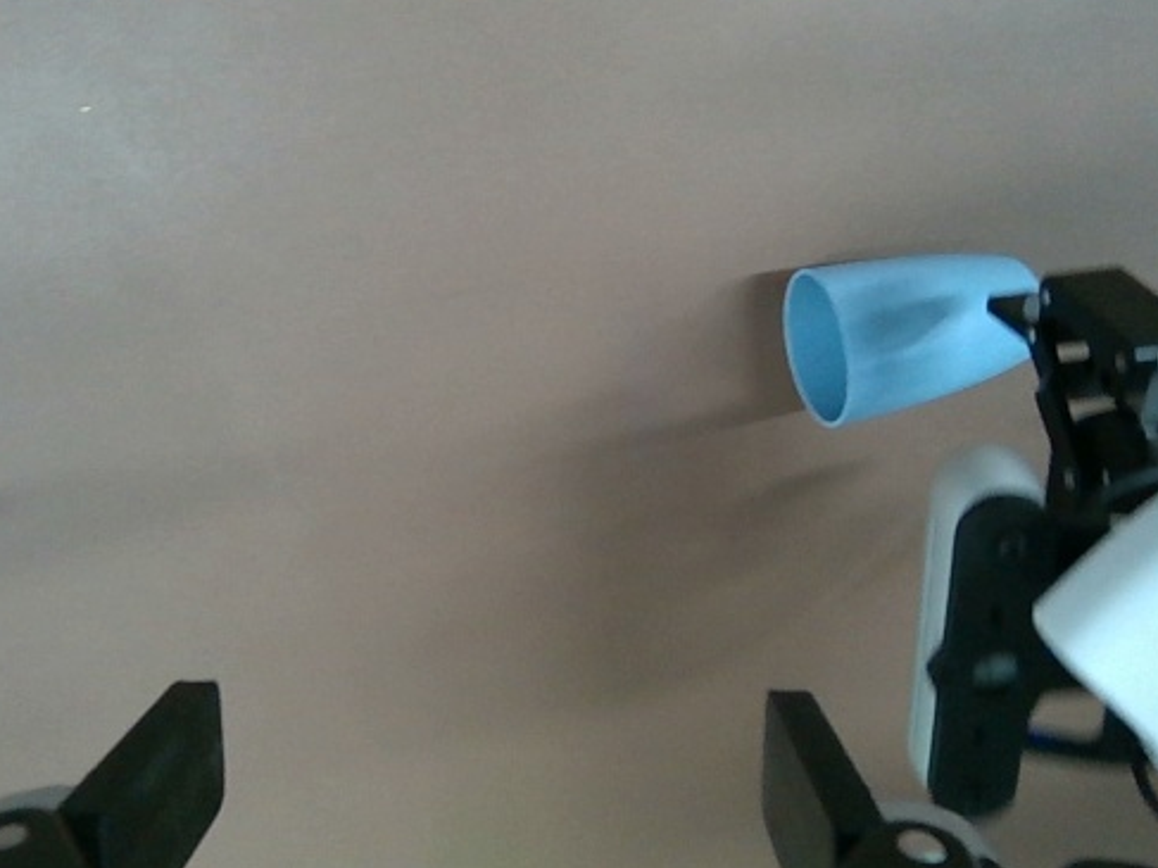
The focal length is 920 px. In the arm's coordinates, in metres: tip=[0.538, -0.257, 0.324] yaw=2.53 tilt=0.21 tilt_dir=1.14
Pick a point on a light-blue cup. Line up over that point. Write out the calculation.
Light-blue cup: at (885, 336)
Going straight down, the gripper lands at: (506, 329)
Offset right in the image ≈ 0.176 m
Offset up in the image ≈ 0.007 m
Image right, in the arm's axes = (cos(yaw), sin(yaw)) = (cos(2.53), sin(2.53)) = (-0.819, 0.574)
Image up, in the arm's axes = (-sin(yaw), cos(yaw)) = (-0.574, -0.819)
Move = offset right × image right + offset up × image up = 0.176 × (-0.819, 0.574) + 0.007 × (-0.574, -0.819) = (-0.148, 0.095) m
Goal = tip + move = (0.538, -0.257) + (-0.148, 0.095) = (0.390, -0.162) m
Distance to move = √((-0.148)² + 0.095²) = 0.176 m
Lined up before moving (within 0.02 m)? 0.176 ≥ 0.02, so no
